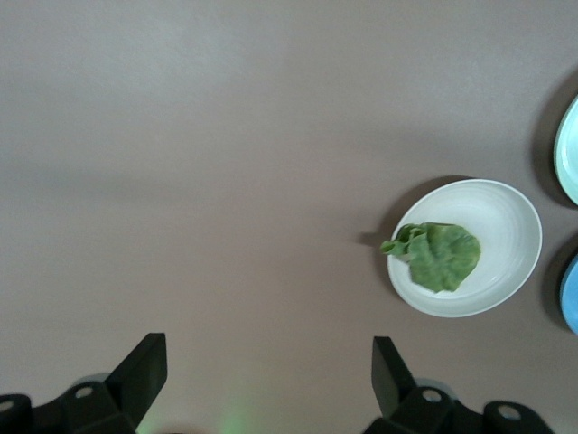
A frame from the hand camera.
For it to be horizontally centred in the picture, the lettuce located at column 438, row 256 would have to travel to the left.
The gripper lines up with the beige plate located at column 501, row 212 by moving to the right.
